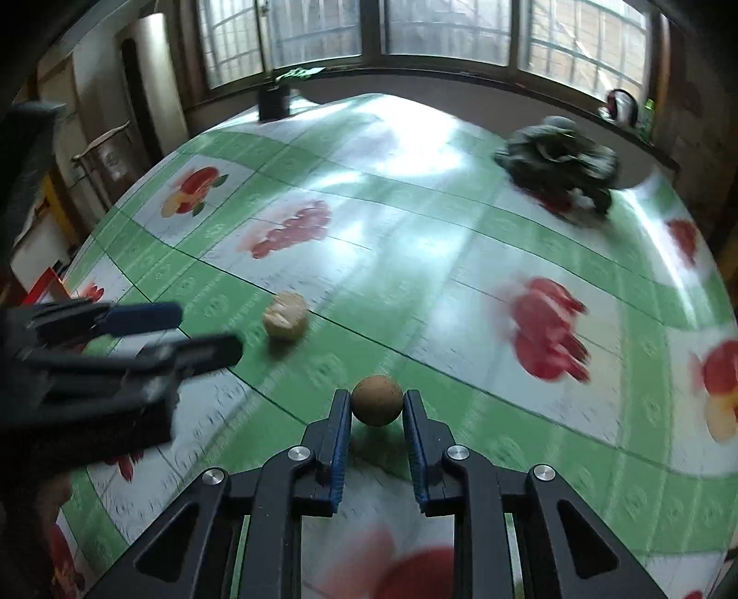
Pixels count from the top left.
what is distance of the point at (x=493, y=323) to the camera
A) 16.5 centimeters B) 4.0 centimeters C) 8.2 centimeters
A) 16.5 centimeters
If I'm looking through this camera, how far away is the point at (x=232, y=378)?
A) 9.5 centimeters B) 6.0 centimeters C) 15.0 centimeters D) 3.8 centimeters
C) 15.0 centimeters
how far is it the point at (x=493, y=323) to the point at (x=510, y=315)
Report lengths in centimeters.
1.6 centimeters
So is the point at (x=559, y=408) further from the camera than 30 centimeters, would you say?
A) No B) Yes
A) No
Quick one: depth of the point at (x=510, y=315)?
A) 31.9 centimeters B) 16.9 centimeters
B) 16.9 centimeters
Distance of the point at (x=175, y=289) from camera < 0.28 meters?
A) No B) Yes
B) Yes
